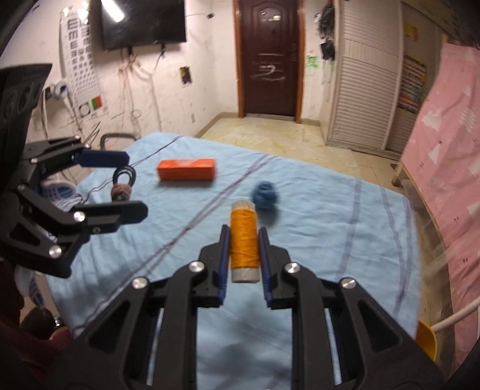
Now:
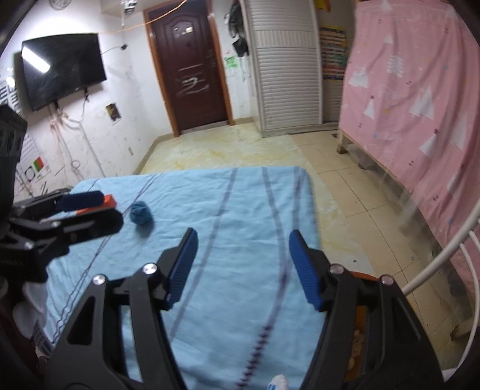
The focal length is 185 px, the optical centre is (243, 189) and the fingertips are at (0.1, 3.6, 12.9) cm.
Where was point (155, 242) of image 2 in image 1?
[283, 235]
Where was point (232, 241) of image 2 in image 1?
[365, 253]
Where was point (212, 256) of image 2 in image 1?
[349, 265]
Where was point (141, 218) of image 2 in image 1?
[271, 202]
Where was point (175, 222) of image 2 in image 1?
[306, 217]
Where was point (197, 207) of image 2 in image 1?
[330, 208]
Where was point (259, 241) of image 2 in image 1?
[386, 259]
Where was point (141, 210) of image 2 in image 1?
[273, 194]
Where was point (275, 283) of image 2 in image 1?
[394, 298]
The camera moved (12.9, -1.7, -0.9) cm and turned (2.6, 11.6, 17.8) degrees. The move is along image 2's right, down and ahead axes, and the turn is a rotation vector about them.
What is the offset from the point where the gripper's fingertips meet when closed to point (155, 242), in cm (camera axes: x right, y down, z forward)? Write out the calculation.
Same point in image 1: (283, 235)
Lens distortion: too large to triangulate
Depth ≈ 20.4 cm
Right of the camera ≈ -10.9 cm
Down from the camera ≈ 6.6 cm
Offset = (right, down, depth) − fingertips = (-10.9, 6.6, 20.4) − (0.1, 3.6, 12.9) = (-11.0, 3.0, 7.5) cm
Between the fingers? no
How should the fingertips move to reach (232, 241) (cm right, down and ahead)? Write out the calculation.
Same point in image 1: (365, 253)
Lens distortion: too large to triangulate
Depth ≈ 19.4 cm
Right of the camera ≈ -1.2 cm
Down from the camera ≈ 5.6 cm
Offset = (right, down, depth) − fingertips = (-1.2, 5.6, 19.4) − (0.1, 3.6, 12.9) = (-1.3, 2.0, 6.5) cm
Between the fingers? no
